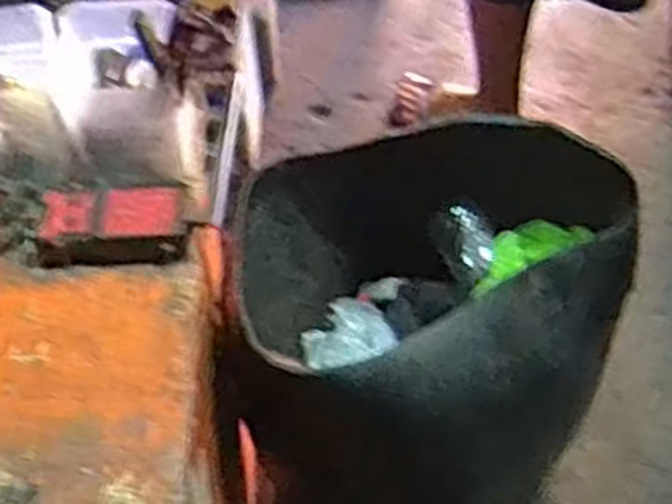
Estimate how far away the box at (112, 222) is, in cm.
68.2
